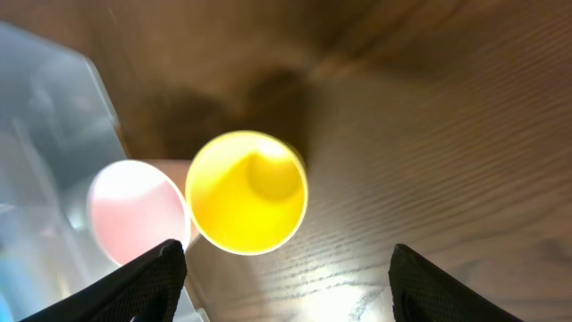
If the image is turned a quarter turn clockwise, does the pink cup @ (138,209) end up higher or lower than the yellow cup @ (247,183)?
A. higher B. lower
A. higher
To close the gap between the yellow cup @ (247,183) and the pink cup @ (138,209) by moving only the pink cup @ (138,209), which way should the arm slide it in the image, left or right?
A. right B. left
A. right
